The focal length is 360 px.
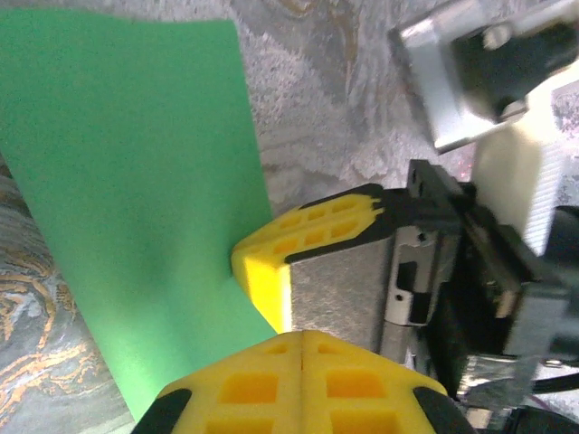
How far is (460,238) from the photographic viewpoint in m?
0.124

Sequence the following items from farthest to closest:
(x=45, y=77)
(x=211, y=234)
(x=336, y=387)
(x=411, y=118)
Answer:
(x=411, y=118), (x=211, y=234), (x=45, y=77), (x=336, y=387)

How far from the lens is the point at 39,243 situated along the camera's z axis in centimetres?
10.2

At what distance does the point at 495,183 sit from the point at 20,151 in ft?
0.486

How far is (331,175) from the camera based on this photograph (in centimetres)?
19.5

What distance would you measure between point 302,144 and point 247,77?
0.143ft

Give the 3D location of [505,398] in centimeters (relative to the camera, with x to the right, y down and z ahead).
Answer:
(6.1, 5.2, 10.2)

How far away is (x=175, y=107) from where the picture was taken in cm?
12.5

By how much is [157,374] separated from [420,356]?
0.102 meters

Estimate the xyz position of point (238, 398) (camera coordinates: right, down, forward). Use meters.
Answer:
(-0.011, 0.036, 0.071)

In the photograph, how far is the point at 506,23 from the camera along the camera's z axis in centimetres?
8.6

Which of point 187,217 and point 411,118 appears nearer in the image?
point 187,217

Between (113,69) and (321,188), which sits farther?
(321,188)

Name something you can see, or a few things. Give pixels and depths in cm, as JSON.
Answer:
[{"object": "paper", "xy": [127, 199], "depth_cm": 11.8}]

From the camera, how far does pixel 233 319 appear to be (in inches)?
6.40

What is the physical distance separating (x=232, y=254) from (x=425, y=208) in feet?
0.259

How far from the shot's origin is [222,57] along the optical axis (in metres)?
0.134

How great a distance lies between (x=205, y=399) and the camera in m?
0.061
